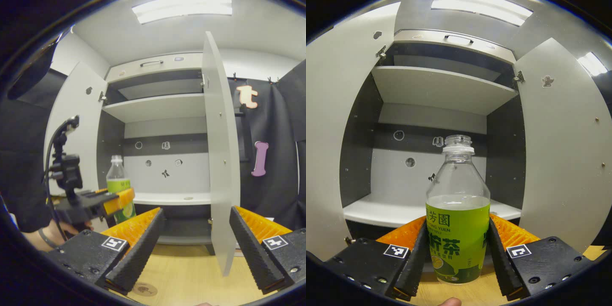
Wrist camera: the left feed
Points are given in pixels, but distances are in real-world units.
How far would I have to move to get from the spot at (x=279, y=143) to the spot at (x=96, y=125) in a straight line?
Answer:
119.5 cm
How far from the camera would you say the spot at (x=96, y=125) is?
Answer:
57.7 cm
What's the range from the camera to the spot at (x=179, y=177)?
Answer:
75.7 cm
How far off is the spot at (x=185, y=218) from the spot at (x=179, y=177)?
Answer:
29.6 cm
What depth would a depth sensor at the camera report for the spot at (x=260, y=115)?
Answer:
78.8 cm
